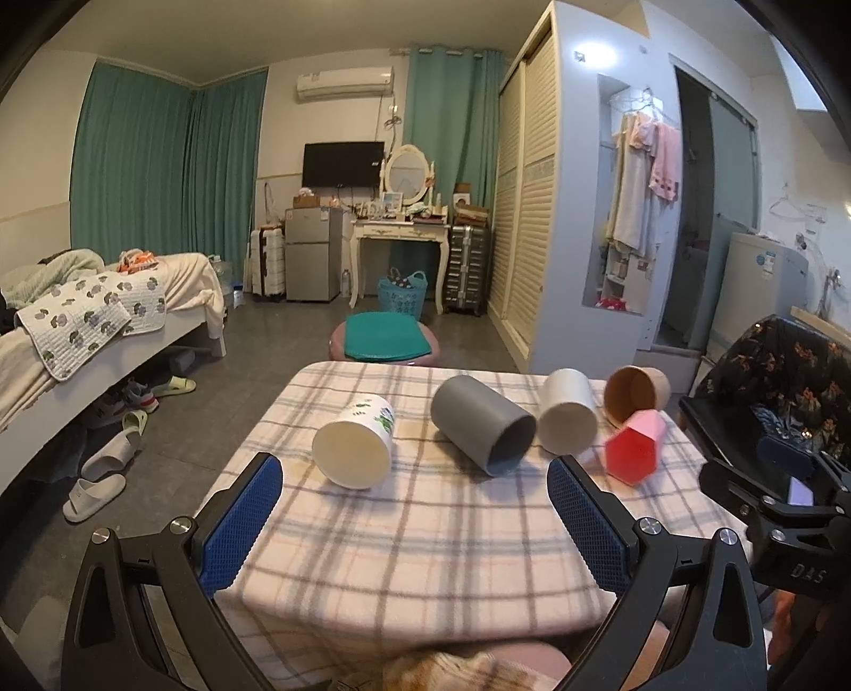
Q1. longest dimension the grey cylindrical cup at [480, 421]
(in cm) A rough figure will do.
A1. 12 centimetres

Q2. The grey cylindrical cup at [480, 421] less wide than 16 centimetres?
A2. yes

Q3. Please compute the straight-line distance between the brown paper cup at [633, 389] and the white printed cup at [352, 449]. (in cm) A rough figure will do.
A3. 40 centimetres

